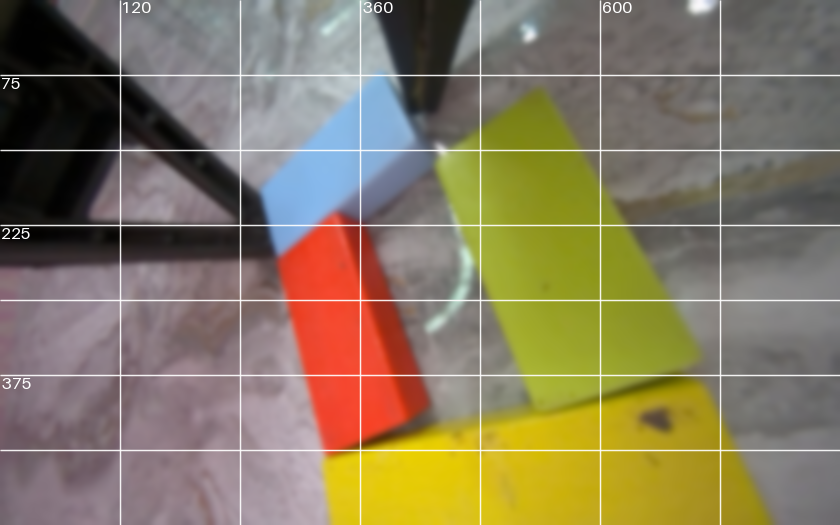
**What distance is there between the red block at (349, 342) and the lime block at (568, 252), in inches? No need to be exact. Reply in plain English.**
Straight line: 2 in.

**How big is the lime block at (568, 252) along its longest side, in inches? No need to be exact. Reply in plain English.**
2 in, roughly.

